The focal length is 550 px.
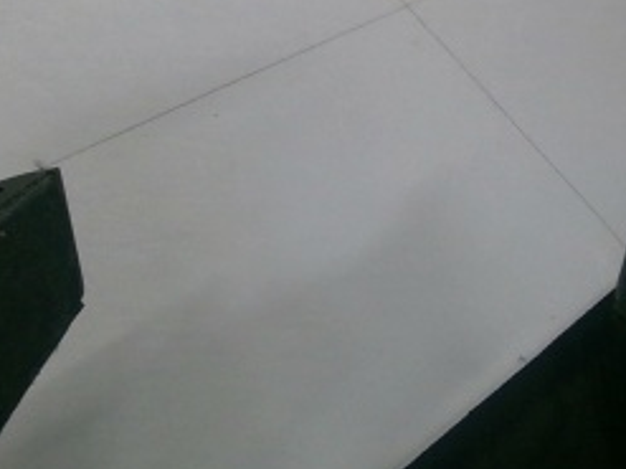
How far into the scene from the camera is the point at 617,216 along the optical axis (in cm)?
16.2

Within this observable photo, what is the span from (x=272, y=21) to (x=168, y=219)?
0.074m

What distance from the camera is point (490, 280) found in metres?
0.146

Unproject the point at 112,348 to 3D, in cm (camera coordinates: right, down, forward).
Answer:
(-4.5, 2.6, 12.2)

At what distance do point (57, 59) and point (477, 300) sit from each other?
13.1 cm

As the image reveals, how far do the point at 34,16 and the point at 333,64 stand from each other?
0.285 feet

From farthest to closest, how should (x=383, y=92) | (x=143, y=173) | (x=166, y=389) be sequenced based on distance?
(x=383, y=92), (x=143, y=173), (x=166, y=389)

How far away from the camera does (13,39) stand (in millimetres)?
152

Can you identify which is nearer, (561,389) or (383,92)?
(561,389)

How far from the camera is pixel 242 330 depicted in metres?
0.129

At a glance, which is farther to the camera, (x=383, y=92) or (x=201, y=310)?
(x=383, y=92)

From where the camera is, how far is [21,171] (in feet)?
0.447

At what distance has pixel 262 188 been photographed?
14.6 centimetres

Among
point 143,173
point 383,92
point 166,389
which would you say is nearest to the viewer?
point 166,389

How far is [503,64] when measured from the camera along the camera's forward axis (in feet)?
0.590

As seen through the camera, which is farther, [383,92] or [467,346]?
[383,92]

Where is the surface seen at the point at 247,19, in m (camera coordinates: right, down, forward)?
(-0.020, -0.066, 0.169)

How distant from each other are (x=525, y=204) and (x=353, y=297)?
0.061 m

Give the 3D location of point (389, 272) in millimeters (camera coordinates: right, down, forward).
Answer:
(19, 10, 142)

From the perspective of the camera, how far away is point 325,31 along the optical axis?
17.3cm

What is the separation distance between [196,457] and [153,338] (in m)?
0.028

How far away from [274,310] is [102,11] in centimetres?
10.3

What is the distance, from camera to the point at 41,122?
14.3cm
